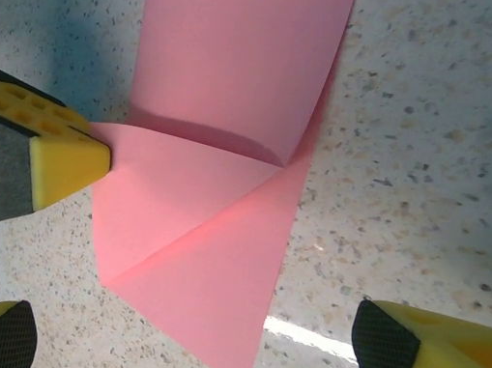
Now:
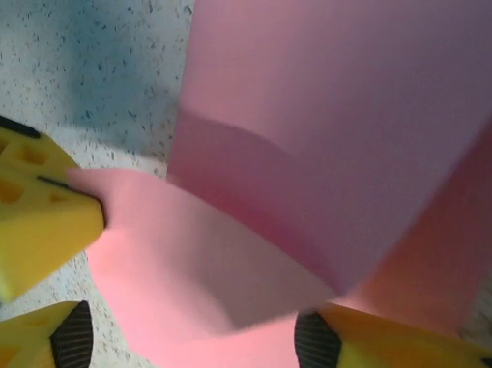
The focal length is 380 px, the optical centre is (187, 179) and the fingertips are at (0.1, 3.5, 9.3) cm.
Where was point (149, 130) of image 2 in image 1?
[109, 111]
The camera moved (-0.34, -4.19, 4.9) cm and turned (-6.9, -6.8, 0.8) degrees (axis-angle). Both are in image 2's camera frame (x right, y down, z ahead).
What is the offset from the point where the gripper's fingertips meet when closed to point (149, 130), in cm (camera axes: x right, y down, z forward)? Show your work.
In image 1: (109, 111)
Lens distortion: small
With the camera's turn undone = (109, 111) rotated by (6.9, 6.8, -0.8) degrees = (152, 65)
Shift in y = 65 - 130 = -65 px
Pixels from centre = 65 - 179 = -114 px
Depth = (focal length · move down - pixels from centre · move ahead) / shift = (380 · (-4.19) - (-114) · 4.9) / (-65) = (-1592.2 - (-558.6)) / (-65) = -1033.6 / (-65) = 15.9 cm
Right of the camera = (x - centre x) · depth / focal length = (149 - 187) · 15.9 / 380 = -1.6 cm
Down from the camera = (y - centre y) · depth / focal length = (130 - 179) · 15.9 / 380 = -2.1 cm
Offset = (right, down, depth) - fingertips = (-1.6, -2.1, 15.9) - (0.1, 3.5, 9.3) = (-1.7, -5.6, 6.6) cm
Would closing now pinch that exact spot? no
